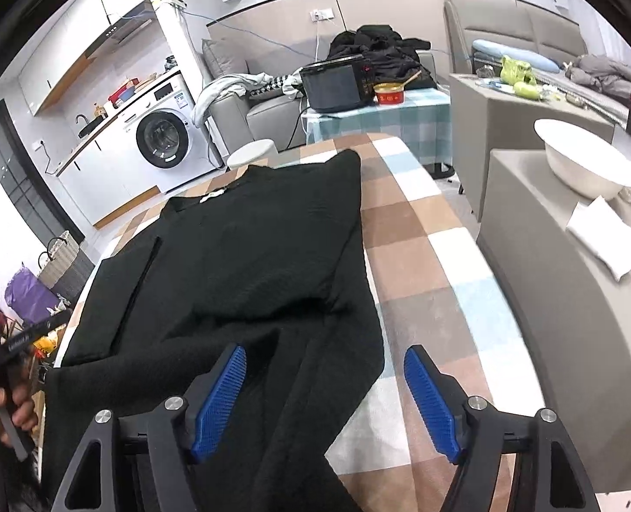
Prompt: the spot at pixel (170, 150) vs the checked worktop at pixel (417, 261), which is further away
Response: The spot at pixel (170, 150).

